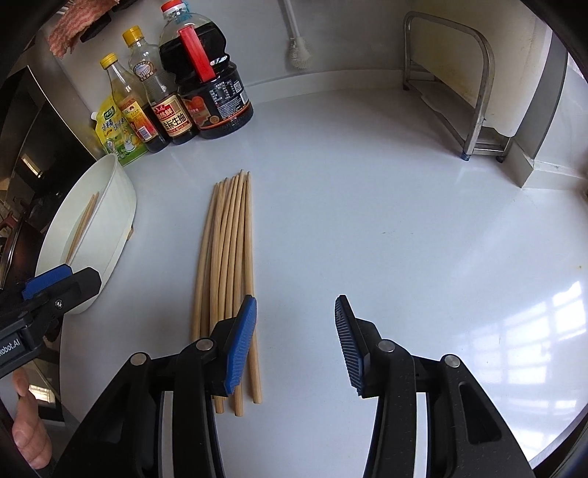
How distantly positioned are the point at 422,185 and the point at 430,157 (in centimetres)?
5.3

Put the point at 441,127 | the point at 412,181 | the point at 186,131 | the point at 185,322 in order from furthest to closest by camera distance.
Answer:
the point at 186,131
the point at 441,127
the point at 412,181
the point at 185,322

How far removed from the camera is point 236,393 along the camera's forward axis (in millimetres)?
149

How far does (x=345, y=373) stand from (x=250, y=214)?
17.1 centimetres

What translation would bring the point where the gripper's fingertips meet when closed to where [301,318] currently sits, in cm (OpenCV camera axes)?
(0.4, 1.7, 4.3)

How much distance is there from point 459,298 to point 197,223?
275mm

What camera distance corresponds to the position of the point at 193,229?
23.9cm

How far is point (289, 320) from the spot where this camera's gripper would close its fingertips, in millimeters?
48

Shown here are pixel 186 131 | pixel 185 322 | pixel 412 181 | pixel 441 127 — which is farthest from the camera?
pixel 186 131

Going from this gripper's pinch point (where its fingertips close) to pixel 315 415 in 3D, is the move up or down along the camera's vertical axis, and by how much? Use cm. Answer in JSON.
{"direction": "down", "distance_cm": 8.6}

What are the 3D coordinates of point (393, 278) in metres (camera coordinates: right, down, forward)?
(0.080, 0.023, 0.171)

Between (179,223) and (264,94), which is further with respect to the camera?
(264,94)

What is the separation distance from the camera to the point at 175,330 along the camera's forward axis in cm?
18.7

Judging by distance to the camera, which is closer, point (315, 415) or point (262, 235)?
point (315, 415)

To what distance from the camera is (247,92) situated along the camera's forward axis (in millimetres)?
338

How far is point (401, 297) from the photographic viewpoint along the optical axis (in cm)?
16.3

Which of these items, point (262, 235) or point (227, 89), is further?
point (227, 89)

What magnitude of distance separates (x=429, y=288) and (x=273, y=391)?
5.84 inches

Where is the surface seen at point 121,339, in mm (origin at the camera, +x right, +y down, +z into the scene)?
(-206, 106, 193)

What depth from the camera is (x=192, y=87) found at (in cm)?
23.9

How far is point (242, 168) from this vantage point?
10.63 inches

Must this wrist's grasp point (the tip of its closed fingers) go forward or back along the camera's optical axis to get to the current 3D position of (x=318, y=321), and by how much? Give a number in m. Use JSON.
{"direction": "forward", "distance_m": 0.039}

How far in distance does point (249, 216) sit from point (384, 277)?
141 millimetres

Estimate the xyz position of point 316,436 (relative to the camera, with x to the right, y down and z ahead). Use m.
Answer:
(0.016, 0.139, 0.125)

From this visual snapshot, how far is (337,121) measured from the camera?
0.282 m

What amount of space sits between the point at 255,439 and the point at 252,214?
0.213 m

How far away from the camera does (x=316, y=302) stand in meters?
0.176
